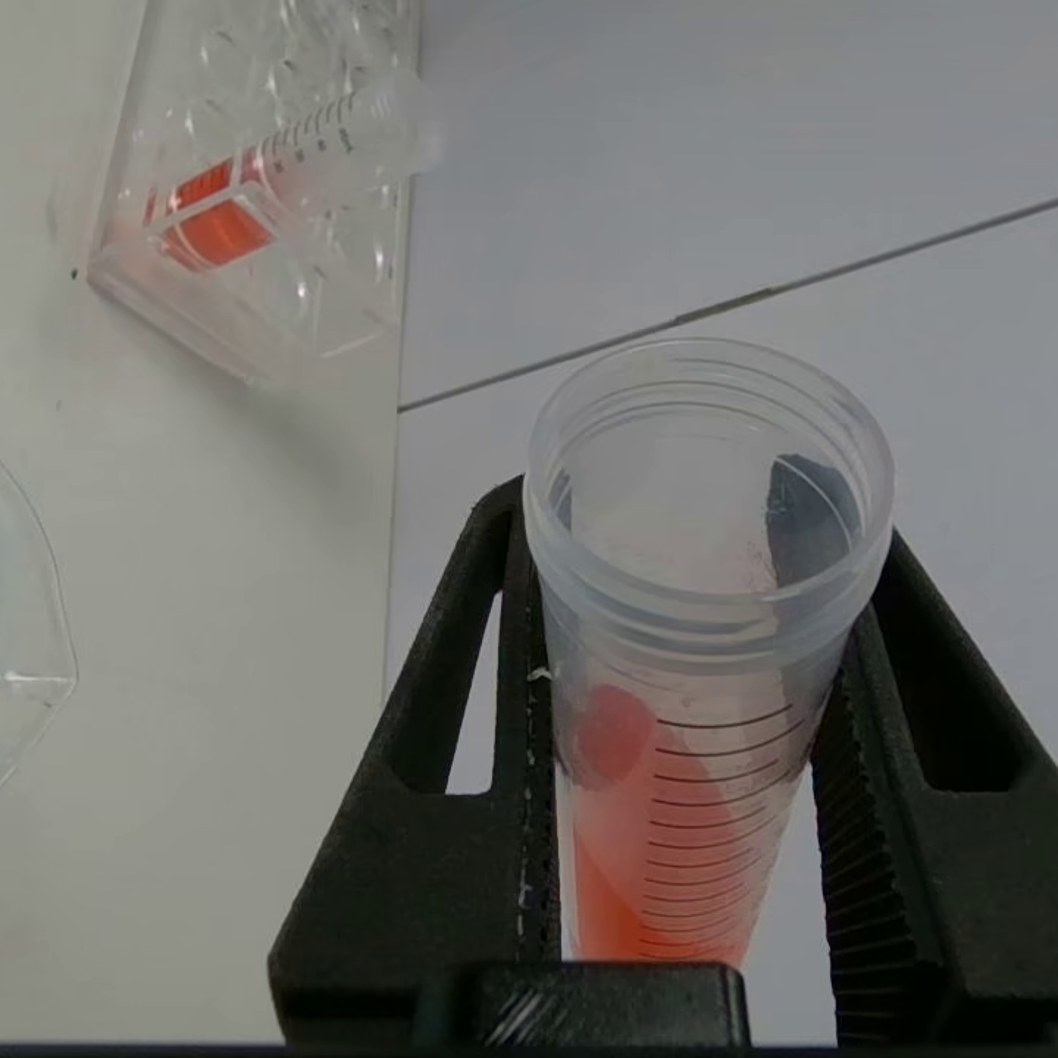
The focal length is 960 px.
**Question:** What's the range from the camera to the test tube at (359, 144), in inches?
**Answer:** 12.2 inches.

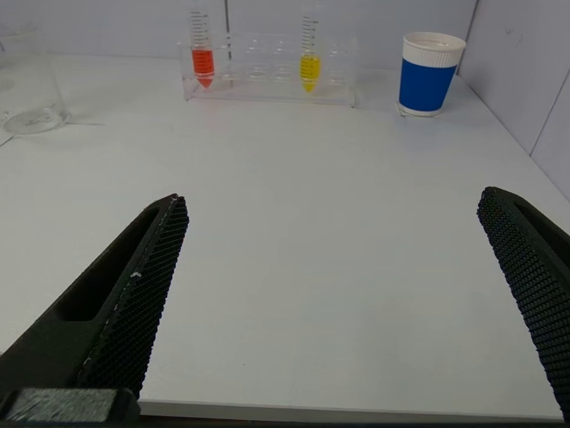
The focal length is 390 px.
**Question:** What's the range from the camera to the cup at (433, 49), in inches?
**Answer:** 17.9 inches.

